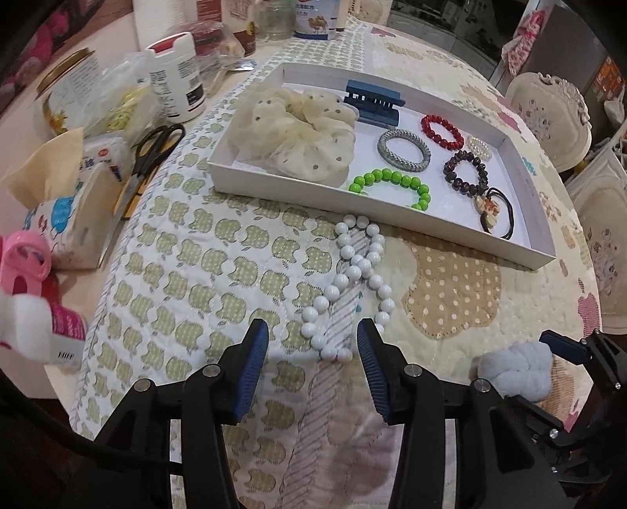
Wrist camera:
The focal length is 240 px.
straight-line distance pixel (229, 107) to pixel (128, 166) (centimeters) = 13.2
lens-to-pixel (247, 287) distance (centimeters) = 15.2
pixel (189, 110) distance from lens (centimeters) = 20.7
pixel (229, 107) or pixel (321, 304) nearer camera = pixel (321, 304)
